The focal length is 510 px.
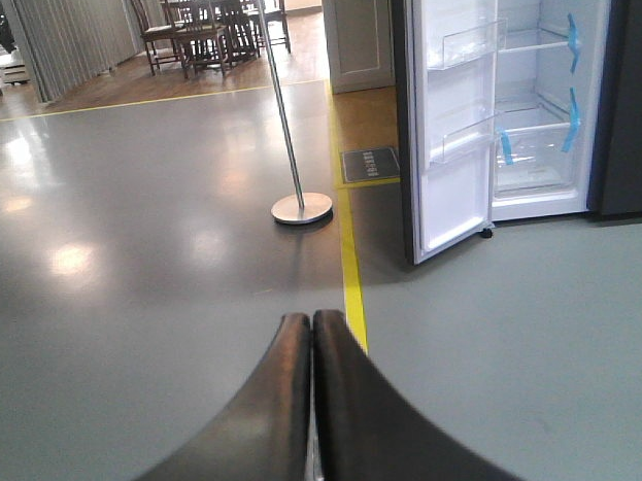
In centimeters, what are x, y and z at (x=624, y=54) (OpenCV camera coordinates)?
(90.9, -56.0, 154.6)

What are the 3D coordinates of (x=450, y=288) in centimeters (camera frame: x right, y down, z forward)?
(40.5, 15.1, 162.4)

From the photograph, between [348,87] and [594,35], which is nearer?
[594,35]

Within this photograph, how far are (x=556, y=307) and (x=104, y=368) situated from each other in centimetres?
131.6

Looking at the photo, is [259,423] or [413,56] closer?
[259,423]

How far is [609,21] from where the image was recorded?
5.119ft

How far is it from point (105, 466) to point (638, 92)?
181.8cm

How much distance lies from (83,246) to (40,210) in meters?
0.651

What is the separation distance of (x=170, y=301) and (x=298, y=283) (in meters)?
0.449

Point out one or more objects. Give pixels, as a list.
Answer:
- table [233,0]

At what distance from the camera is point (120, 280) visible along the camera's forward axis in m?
1.955

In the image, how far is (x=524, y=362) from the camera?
1320 mm

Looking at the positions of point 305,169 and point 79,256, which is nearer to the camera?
point 79,256

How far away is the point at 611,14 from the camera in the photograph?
1548 mm

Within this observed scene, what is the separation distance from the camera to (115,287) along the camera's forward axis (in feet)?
6.271

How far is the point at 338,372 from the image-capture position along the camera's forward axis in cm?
8.9

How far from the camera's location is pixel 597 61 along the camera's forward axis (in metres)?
1.630

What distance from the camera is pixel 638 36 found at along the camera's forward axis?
4.986ft
